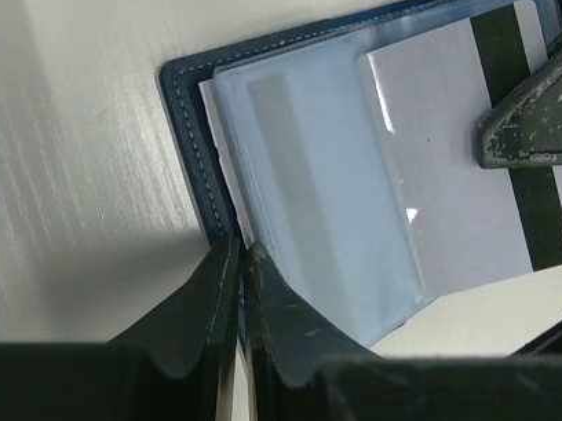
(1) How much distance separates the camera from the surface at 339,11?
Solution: around 17.0 cm
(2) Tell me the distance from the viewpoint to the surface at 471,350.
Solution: around 21.8 cm
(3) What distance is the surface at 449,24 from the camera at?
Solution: around 17.5 cm
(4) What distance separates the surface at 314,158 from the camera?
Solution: around 15.5 cm
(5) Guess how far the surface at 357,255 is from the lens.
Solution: around 16.5 cm
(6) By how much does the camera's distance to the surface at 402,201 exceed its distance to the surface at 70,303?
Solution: around 4.0 cm
